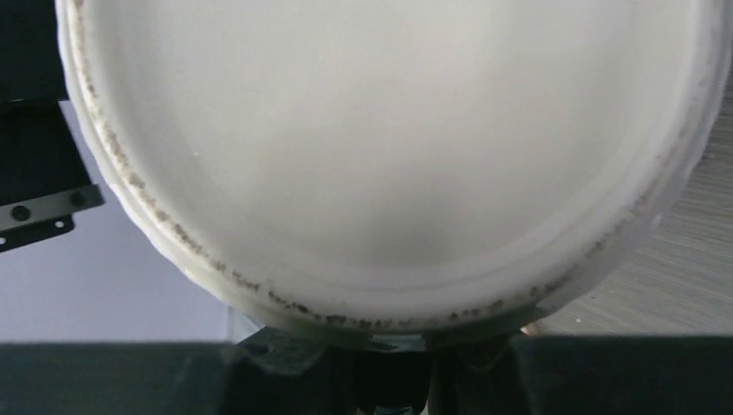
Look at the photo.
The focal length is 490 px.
How far does the camera sit from the spot at (5, 297)? [centimeters] 66
What's the z-distance of the spot at (584, 345) from the camera? [centimeters] 3
What's the z-distance of the spot at (552, 164) from the camera? [centimeters] 8
What's the z-distance of the spot at (392, 183) from the camera? [centimeters] 8
Check which of the spot at (576, 25) and the spot at (113, 401) is farther from the camera. spot at (576, 25)
What's the distance to the spot at (471, 173) from the camera position? [centimeters] 8
Tell me the distance between the spot at (471, 173) and the spot at (584, 345). [centimeters] 5
